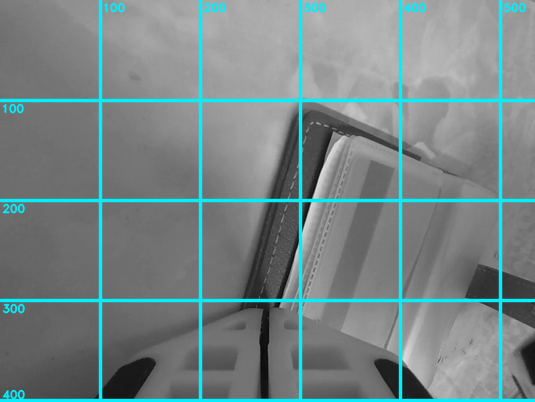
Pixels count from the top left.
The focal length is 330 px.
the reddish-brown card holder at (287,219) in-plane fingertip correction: Right 0.6 cm, up 3.0 cm.
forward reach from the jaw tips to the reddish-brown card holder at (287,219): 0.7 cm.
